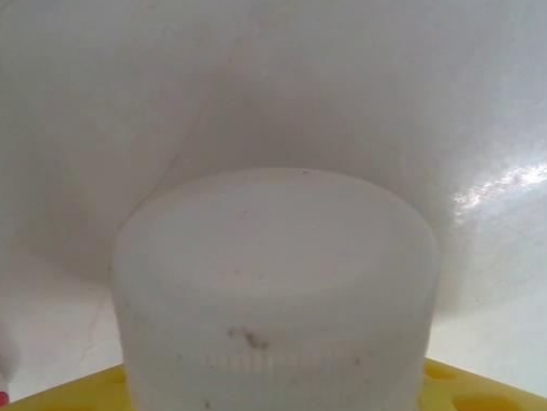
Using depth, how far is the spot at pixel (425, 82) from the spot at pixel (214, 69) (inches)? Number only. 1.6
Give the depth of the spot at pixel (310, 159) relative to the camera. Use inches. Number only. 3.4
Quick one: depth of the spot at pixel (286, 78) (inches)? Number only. 3.2
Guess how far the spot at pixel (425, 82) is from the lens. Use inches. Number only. 3.1
